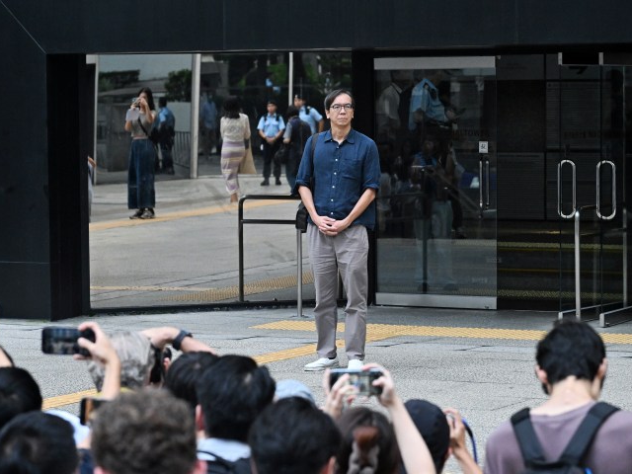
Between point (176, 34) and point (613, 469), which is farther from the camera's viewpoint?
point (176, 34)

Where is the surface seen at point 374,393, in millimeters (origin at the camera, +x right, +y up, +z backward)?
(178, -473, -4135)

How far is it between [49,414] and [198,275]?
9.15 m

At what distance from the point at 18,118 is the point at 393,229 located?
3.53 m

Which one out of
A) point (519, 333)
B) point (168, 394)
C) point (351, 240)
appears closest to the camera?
point (168, 394)

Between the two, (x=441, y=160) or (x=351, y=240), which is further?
(x=441, y=160)

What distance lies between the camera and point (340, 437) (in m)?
3.72

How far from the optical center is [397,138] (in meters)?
12.5

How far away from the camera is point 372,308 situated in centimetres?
1258

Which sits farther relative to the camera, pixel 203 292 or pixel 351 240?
pixel 203 292

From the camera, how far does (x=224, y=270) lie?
13.0m

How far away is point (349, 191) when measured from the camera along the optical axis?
9386 mm

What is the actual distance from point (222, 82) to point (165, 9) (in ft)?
4.33

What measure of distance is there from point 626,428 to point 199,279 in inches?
363

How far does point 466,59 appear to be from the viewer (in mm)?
12187

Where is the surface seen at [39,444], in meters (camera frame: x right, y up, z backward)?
(-0.73, -0.55, -3.58)

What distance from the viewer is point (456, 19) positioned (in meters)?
10.9

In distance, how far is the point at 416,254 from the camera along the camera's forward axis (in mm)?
12605

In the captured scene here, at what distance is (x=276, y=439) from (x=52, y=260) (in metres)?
8.58

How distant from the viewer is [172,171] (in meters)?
12.9

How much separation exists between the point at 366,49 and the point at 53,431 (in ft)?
27.5

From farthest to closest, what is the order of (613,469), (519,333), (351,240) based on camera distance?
(519,333), (351,240), (613,469)

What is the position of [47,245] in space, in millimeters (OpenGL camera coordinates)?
(-2328, -73, -11843)
